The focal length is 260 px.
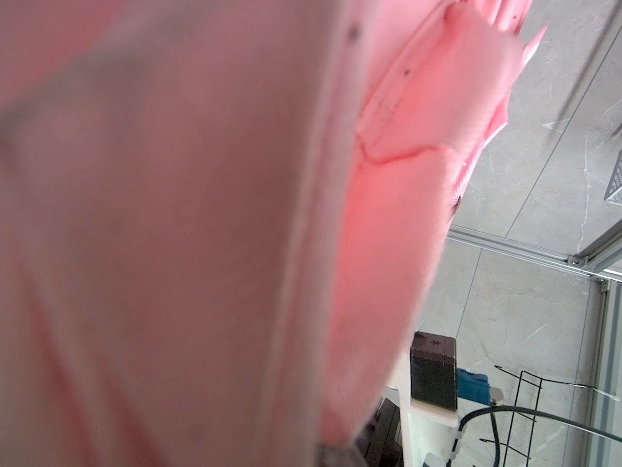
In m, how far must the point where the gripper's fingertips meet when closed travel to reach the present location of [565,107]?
0.598

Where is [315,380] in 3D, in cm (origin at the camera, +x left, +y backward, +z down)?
(-0.1, -7.0, 3.6)

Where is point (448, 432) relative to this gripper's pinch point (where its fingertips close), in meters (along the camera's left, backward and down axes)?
(-0.095, -0.085, 0.075)

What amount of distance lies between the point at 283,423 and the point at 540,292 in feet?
3.191

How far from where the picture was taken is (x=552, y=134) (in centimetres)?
49.3

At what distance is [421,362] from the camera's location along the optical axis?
165 millimetres

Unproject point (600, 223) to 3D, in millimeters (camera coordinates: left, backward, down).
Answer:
(-653, -627, -21)

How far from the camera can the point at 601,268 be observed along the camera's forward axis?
0.712 m

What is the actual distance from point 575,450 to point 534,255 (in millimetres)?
432

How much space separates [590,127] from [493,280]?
0.489m

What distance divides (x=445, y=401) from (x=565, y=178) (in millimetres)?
633

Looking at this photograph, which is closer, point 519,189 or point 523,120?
point 523,120

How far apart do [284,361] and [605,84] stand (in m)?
0.592

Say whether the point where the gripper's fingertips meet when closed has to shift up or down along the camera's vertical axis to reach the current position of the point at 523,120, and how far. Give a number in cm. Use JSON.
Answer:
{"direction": "up", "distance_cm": 24.1}

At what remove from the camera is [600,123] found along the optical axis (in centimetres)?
44.4

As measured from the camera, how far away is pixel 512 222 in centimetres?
75.4

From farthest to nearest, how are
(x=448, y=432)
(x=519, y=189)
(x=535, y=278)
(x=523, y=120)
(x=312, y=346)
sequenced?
1. (x=535, y=278)
2. (x=519, y=189)
3. (x=523, y=120)
4. (x=448, y=432)
5. (x=312, y=346)

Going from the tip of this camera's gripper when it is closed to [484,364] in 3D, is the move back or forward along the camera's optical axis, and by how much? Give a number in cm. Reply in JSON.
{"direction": "forward", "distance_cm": 66.2}

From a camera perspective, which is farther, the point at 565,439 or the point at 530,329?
the point at 530,329

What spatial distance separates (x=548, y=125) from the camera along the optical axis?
1.575 ft

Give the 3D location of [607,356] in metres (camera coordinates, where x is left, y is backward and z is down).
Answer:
(-0.699, -0.670, 0.272)

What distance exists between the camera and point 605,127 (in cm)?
44.7

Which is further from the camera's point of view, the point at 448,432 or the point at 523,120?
the point at 523,120

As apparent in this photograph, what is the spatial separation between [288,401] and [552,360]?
3.051ft

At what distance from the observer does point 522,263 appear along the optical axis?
32.41 inches

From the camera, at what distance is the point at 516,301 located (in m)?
0.791

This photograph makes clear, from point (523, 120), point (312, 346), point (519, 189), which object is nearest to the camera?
point (312, 346)
